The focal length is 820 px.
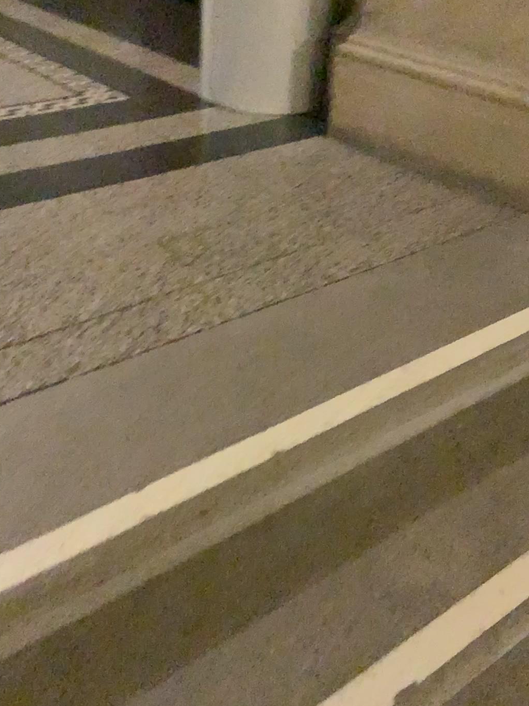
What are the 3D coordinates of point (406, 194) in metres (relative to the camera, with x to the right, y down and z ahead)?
(0.36, -0.40, 2.05)

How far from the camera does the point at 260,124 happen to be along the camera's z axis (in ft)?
8.27

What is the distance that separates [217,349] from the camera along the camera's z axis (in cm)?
143

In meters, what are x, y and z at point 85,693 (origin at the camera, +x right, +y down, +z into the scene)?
(-0.22, 0.42, 1.04)

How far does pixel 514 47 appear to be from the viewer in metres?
1.87

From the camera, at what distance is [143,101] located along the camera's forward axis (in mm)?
2656

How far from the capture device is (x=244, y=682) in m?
1.06

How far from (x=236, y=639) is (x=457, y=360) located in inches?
24.0

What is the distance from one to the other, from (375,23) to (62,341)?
1318 mm

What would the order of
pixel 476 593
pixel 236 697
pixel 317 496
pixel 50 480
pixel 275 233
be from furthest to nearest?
pixel 275 233 > pixel 317 496 > pixel 476 593 > pixel 50 480 > pixel 236 697

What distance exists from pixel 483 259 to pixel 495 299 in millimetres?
174

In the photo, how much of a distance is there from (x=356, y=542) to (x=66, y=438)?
1.54 feet

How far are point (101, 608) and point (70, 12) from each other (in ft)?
11.1

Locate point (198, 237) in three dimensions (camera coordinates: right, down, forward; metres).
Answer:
(-0.15, -0.26, 1.80)

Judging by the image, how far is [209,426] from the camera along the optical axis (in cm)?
124

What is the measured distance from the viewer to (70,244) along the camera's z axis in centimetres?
173

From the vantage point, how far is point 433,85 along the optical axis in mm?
2061

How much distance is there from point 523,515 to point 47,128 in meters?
1.75

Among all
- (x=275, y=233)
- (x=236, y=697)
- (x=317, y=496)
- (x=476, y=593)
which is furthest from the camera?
(x=275, y=233)

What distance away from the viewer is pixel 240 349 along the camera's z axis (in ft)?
4.69

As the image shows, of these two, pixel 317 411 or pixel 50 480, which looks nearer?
pixel 50 480

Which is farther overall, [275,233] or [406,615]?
[275,233]

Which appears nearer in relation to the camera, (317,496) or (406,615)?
(406,615)
